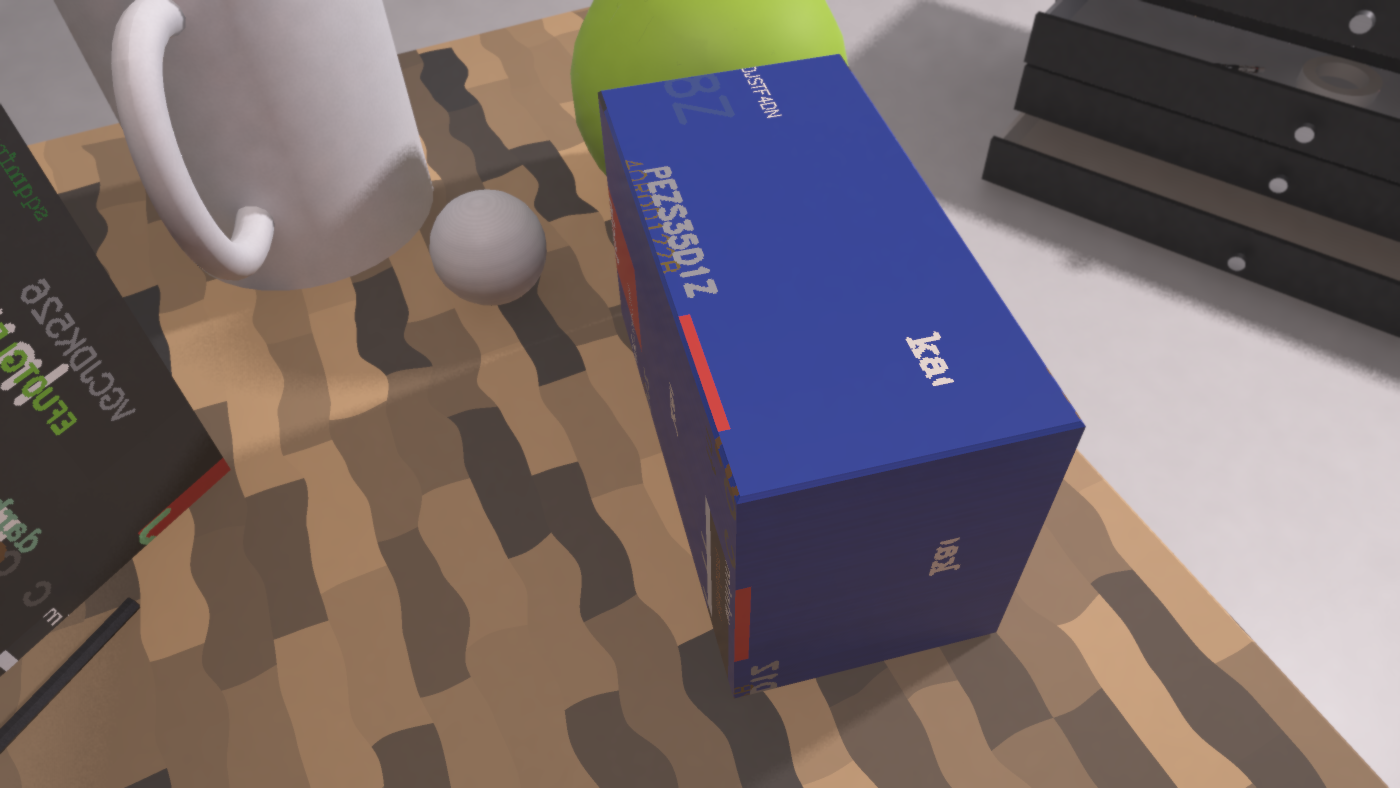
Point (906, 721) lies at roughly 8.2 in from the camera.
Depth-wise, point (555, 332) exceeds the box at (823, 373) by 4.4 in.
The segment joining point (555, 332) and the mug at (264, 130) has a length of 3.6 in.
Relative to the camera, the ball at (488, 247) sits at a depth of 10.5 in.
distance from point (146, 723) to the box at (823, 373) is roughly 6.3 in
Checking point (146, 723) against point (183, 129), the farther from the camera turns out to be point (183, 129).
